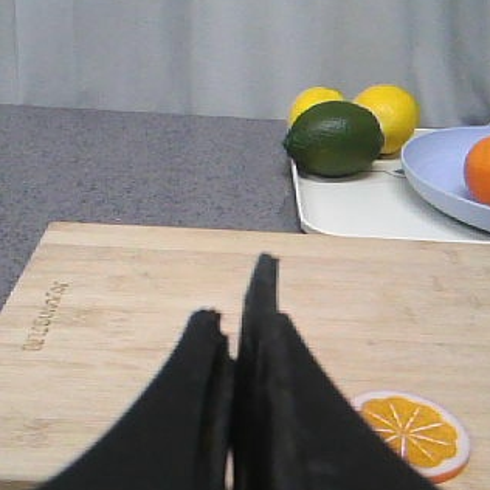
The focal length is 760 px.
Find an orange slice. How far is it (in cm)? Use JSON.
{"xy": [417, 428], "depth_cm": 35.0}
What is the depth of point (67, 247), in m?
0.503
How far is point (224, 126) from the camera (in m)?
0.820
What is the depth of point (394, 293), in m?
0.470
